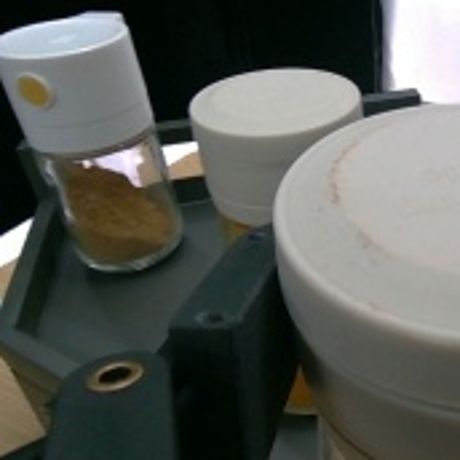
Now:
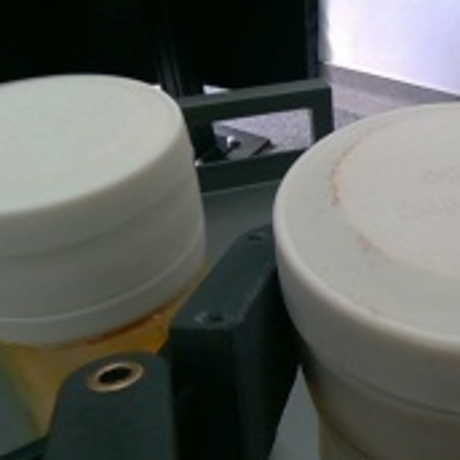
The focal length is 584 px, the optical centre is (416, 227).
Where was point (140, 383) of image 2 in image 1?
on the gripper
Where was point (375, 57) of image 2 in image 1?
[436, 87]
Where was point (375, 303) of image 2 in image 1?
moved
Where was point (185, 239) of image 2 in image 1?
hidden
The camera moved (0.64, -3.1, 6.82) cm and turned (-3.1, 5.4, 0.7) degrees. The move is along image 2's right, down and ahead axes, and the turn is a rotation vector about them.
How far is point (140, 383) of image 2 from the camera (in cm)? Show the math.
In image 1: it moves with the camera, so can't triangulate
Estimated depth ~ 6.5 cm
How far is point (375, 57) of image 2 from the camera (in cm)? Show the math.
In image 1: (436, 87)
Lens distortion: small
Corrected for the turn = (436, 87) rotated by (3.1, -5.4, -0.7) degrees = (379, 53)
Parallax in x = 379 - 375 = 4 px, too small to triangulate
Estimated depth ~ 170.2 cm
